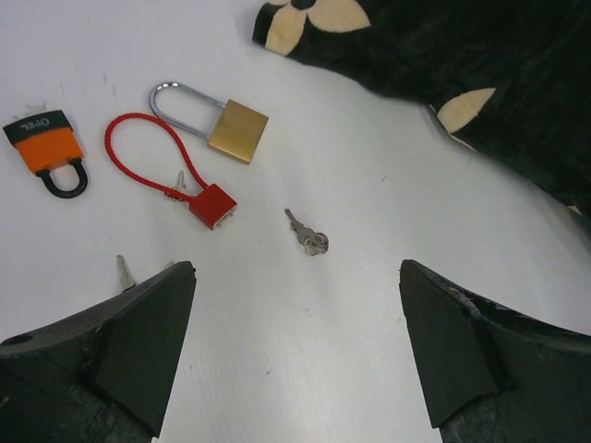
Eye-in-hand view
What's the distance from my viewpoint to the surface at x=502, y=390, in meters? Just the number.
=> 0.073
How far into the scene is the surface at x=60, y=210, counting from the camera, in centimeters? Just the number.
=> 30.3
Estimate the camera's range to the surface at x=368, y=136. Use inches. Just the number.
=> 16.8
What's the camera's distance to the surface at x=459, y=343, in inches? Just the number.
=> 3.6
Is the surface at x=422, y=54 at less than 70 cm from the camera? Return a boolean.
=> true
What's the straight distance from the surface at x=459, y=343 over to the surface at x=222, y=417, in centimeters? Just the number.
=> 27.5
